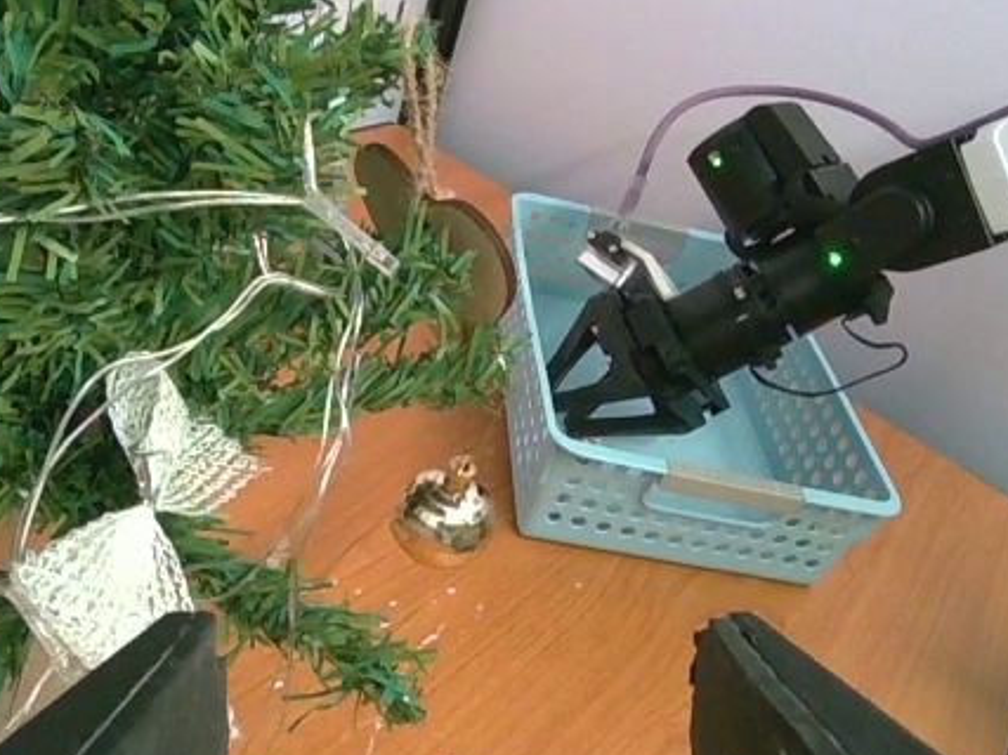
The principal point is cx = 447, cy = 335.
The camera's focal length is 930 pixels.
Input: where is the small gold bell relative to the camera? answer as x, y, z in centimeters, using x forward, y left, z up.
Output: [33.8, 0.2, -6.8]
